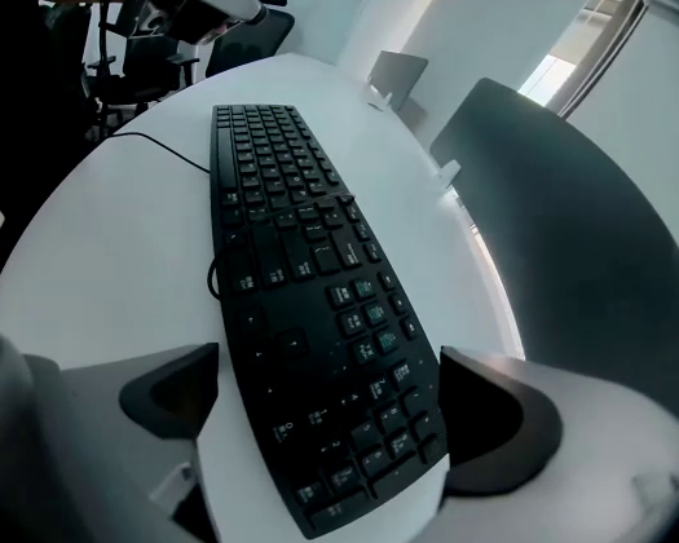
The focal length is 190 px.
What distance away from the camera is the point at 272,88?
32.1 centimetres

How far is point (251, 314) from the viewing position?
0.107m

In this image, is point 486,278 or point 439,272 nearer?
point 439,272

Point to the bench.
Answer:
(111, 225)

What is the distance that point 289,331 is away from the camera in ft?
0.358

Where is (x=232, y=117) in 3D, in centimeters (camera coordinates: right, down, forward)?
(-13.4, -19.4, 18.2)

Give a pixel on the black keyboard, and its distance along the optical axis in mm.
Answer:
(292, 251), 132 mm

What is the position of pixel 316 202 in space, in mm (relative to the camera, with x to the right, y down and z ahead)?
(-20, -59, 159)

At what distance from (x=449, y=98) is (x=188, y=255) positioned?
95.9 centimetres

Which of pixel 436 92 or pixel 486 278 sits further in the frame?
pixel 436 92

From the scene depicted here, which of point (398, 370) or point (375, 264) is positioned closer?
point (398, 370)

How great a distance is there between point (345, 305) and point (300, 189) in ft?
0.360

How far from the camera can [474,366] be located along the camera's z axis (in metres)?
0.073

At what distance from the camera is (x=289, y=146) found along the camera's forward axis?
0.610 ft

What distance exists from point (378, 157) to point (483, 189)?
0.660ft

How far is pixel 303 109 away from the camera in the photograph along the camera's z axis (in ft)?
1.005

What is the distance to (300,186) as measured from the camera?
16.2 centimetres

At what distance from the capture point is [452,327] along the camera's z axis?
186 millimetres

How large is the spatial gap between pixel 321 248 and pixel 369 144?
0.299m
